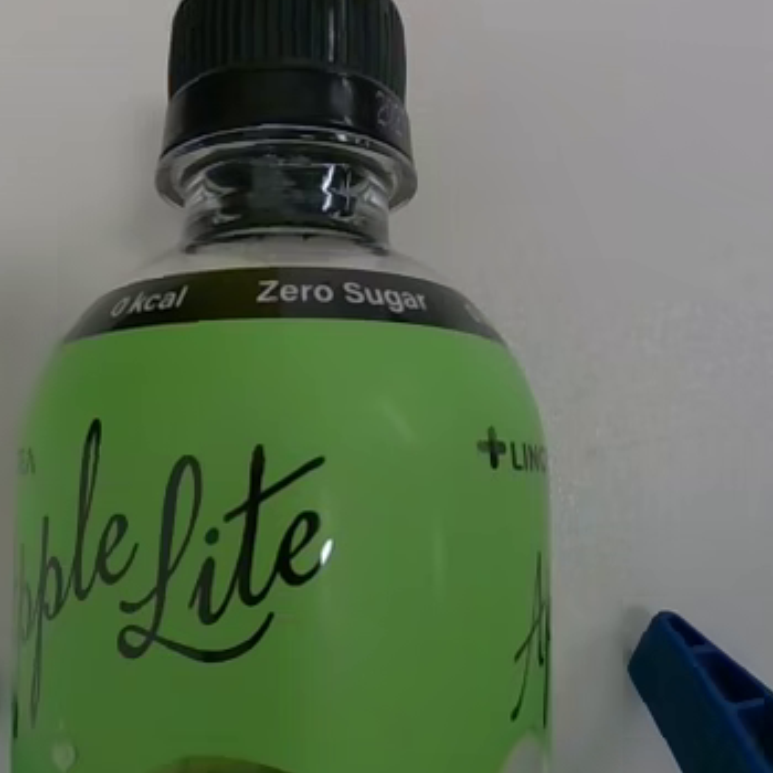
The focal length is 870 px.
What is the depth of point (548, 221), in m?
0.138
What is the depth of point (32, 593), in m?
0.089
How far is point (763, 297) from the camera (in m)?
0.136
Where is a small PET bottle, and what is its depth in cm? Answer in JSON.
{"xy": [294, 721], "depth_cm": 7.6}
